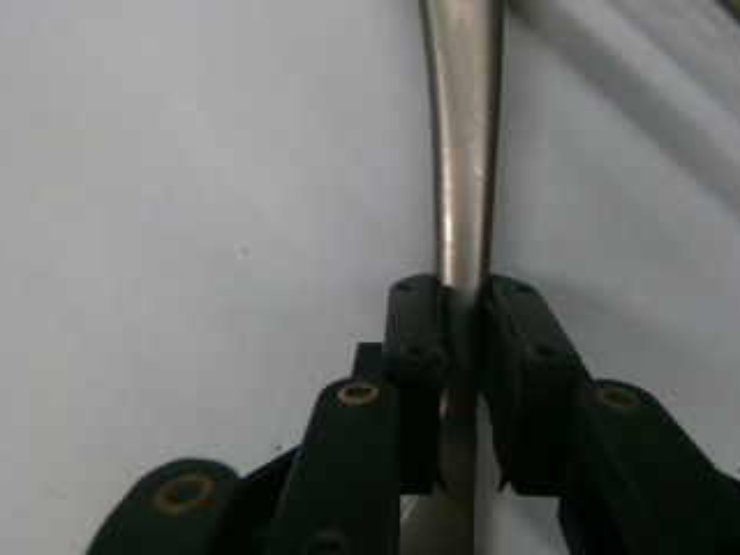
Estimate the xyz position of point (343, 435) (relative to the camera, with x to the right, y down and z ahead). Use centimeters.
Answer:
(-0.3, 1.9, 6.2)

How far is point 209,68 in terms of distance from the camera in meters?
0.112

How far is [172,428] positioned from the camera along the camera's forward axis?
0.121 meters

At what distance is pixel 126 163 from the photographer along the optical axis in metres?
0.117

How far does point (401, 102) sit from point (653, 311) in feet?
0.233

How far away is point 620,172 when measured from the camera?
10.3cm

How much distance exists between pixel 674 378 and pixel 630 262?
0.028 metres

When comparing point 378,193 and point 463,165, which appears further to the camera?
point 378,193

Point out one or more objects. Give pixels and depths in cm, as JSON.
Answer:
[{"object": "metal knife", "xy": [463, 139], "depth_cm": 8.5}]

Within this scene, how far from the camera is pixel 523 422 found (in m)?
0.071

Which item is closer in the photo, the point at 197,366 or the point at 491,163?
the point at 491,163

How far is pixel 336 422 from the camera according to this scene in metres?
0.064

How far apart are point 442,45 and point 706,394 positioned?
9.3cm

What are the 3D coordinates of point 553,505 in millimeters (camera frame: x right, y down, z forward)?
(39, 48, 103)

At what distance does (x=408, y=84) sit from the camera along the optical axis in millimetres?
107

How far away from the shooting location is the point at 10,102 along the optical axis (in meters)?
0.119

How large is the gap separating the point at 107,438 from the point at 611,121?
0.136m

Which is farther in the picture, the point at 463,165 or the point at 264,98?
the point at 264,98
